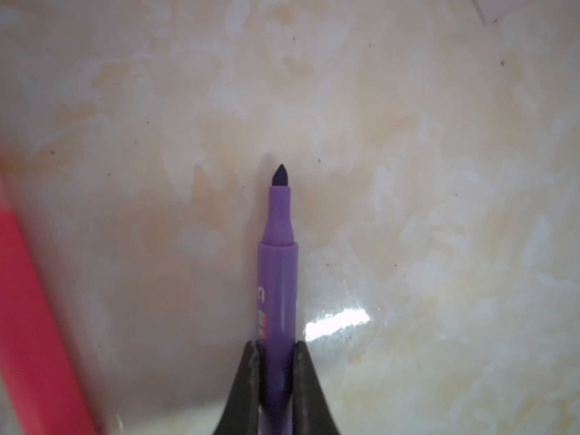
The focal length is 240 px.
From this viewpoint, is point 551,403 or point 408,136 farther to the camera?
point 551,403

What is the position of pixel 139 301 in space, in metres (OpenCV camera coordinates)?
(-0.057, 0.030, 0.088)

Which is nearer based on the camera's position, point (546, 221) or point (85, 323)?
point (85, 323)

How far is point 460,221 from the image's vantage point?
0.114 m

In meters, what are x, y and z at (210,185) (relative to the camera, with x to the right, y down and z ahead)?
(-0.030, -0.011, 0.091)

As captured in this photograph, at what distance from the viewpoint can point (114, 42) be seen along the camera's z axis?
3.16 inches

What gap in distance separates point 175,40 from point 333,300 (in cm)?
11.1

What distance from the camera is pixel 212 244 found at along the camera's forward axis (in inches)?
3.64

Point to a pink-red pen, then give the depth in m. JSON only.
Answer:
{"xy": [3, 287], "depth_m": 0.070}

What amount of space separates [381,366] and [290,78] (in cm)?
12.1

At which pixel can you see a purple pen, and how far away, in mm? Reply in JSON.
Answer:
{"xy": [278, 270], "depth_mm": 85}

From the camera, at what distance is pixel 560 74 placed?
0.389 ft

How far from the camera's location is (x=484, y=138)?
11.3 cm

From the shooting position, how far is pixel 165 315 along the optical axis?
9.1 cm

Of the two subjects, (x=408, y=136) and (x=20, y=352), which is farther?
(x=408, y=136)

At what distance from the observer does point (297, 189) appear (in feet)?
0.320

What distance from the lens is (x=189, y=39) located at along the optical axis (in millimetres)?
85

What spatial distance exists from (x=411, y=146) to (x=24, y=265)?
148 mm

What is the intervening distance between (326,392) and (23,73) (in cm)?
16.0

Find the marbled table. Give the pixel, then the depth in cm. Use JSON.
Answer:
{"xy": [425, 151], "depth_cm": 10.8}
